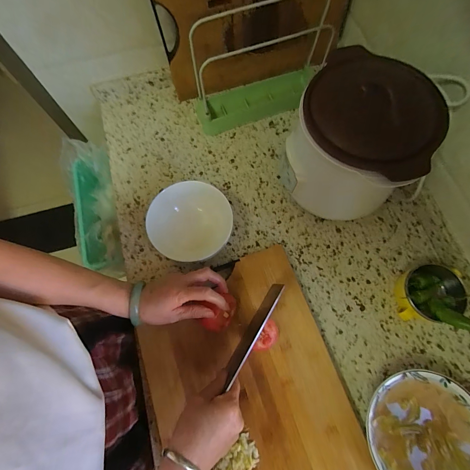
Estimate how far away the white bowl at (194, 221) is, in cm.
51.5
